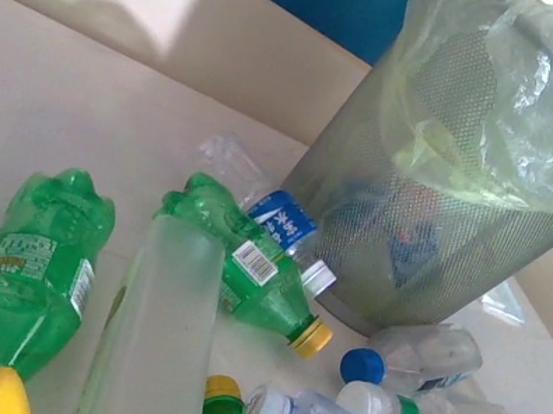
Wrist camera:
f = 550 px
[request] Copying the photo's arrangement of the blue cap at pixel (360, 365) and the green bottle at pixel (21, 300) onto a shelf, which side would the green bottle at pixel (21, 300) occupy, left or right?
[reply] left
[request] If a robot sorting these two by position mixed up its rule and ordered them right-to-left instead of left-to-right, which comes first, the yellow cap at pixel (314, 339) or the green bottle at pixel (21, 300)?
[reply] the yellow cap
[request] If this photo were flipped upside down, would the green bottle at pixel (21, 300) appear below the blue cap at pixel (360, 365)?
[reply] yes
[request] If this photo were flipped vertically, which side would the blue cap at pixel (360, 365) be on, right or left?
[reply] right
